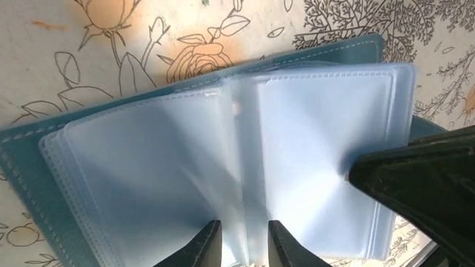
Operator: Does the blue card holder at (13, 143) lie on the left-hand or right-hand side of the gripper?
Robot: left
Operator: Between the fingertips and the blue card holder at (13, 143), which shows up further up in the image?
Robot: the blue card holder at (13, 143)
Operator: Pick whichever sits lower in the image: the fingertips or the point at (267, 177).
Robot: the fingertips
